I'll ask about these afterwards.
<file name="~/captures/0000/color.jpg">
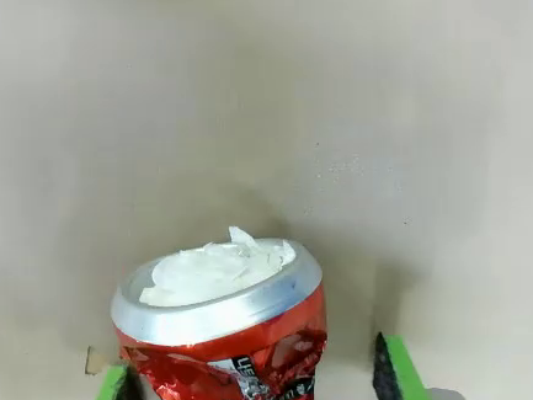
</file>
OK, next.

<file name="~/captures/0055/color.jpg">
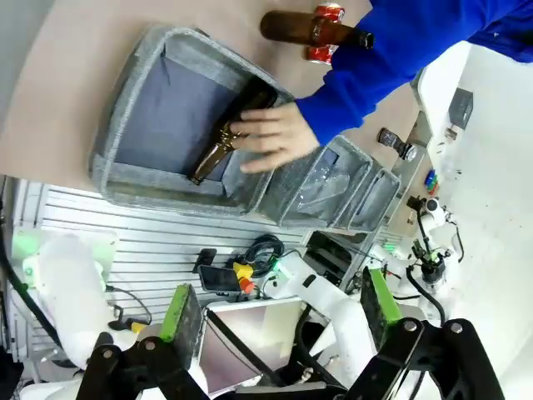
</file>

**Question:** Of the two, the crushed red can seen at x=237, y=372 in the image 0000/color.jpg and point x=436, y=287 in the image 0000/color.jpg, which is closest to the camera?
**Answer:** The crushed red can seen at x=237, y=372 in the image 0000/color.jpg

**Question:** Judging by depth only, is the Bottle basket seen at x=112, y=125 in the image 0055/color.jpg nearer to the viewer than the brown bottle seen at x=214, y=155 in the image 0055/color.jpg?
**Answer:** Yes

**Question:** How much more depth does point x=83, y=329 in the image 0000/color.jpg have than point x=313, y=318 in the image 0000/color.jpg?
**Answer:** About 1.3 in

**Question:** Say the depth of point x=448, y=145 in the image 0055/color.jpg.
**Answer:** About 83.8 in

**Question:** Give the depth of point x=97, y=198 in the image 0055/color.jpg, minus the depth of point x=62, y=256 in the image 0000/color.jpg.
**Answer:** 16.4 in

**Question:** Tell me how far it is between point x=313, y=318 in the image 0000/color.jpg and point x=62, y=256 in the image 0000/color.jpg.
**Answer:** About 2.9 in

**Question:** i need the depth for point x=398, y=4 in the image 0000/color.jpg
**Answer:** About 4.3 in

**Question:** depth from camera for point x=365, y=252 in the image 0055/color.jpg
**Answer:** About 79.7 in

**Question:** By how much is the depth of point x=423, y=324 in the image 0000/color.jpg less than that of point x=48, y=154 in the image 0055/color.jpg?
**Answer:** 6.5 in

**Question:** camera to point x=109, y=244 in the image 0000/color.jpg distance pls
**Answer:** About 4.7 in

